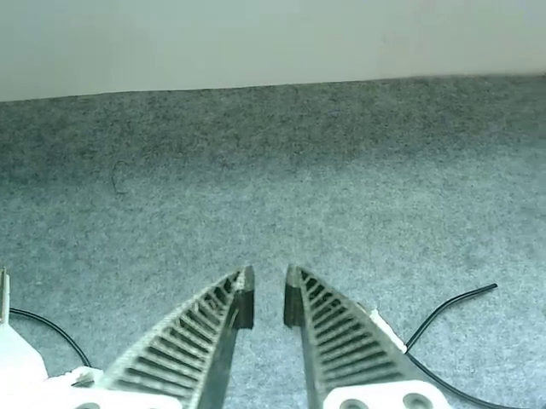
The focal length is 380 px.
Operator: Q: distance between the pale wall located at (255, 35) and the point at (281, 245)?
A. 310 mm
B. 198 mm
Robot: B
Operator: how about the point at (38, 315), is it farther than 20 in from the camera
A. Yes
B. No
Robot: B
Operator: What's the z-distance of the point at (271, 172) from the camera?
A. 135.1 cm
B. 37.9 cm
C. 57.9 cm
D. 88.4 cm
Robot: B
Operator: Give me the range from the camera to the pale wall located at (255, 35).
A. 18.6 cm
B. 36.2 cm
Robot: B
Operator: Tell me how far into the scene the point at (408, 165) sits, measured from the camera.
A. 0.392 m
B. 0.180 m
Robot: A
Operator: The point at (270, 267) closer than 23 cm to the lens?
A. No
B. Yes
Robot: A
